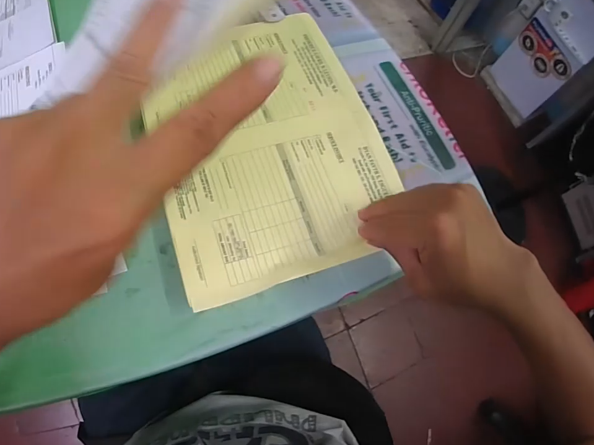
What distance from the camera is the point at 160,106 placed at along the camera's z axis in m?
0.113

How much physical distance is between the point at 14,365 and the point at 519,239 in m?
1.522

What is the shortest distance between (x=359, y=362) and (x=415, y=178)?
0.781m

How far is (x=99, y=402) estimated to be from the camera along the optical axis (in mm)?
419

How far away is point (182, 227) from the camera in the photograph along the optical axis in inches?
12.15

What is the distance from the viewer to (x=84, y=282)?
0.370 feet

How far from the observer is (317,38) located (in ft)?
1.279

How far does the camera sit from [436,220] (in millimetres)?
238

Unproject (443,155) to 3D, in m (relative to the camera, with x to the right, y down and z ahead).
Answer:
(0.170, -0.072, 0.407)

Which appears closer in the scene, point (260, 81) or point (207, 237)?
point (260, 81)

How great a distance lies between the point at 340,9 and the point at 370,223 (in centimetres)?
32.3

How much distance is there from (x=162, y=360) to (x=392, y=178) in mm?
262

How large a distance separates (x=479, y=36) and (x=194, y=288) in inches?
66.75

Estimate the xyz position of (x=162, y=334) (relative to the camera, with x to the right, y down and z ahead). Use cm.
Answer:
(-11.0, 9.6, 29.7)

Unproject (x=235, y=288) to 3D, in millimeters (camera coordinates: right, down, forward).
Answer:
(-49, 53, 302)

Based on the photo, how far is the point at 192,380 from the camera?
0.430 metres

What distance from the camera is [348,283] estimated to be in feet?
1.146

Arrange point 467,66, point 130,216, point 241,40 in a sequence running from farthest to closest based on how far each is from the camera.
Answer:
point 467,66 > point 241,40 > point 130,216

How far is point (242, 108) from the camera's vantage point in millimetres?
135

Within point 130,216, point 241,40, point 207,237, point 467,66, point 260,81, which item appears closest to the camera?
point 130,216

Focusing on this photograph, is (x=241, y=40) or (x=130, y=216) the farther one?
(x=241, y=40)

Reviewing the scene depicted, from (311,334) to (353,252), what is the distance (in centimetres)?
24.8
